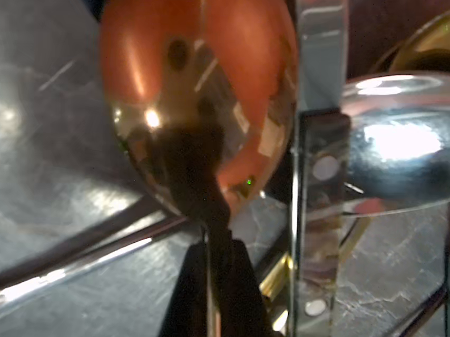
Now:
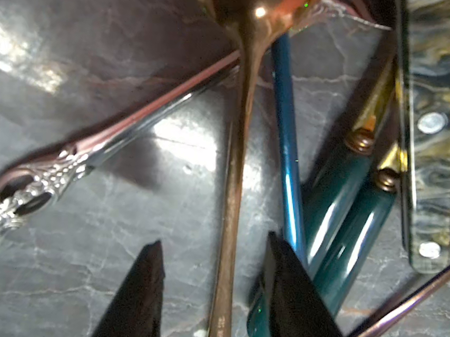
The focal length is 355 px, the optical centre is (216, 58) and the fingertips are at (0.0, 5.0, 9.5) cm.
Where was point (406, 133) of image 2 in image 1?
[297, 312]
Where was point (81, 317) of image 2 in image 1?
out of view
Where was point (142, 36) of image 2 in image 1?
[69, 188]
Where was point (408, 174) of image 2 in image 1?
out of view
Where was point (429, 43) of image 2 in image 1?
[317, 247]
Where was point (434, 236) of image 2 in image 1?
out of view
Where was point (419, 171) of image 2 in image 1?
out of view
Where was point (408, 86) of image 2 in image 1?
[298, 278]
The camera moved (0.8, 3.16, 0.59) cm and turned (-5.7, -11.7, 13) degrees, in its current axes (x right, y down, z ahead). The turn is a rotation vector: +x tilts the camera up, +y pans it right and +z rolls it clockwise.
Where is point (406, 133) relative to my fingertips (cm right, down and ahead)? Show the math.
Match in image 1: (297, 312)
Lens distortion: small, but non-square pixels can throw off triangulation
Depth ≈ 9.7 cm
Right of the camera ≈ 5.2 cm
Down from the camera ≈ 1.9 cm
From the fingertips = (right, down, depth) - fingertips = (5.2, 1.9, 9.7) - (0.0, 5.0, 9.5) = (5.2, -3.1, 0.2) cm
Between the fingers? no
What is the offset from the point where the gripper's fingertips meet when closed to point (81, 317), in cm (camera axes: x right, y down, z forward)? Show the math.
Match in image 1: out of view, so can't triangulate
Depth ≈ 12.7 cm
Right of the camera ≈ -4.8 cm
Down from the camera ≈ 8.7 cm
From the fingertips = (right, down, depth) - fingertips = (-4.8, 8.7, 12.7) - (0.0, 5.0, 9.5) = (-4.8, 3.7, 3.2) cm
Between the fingers? no
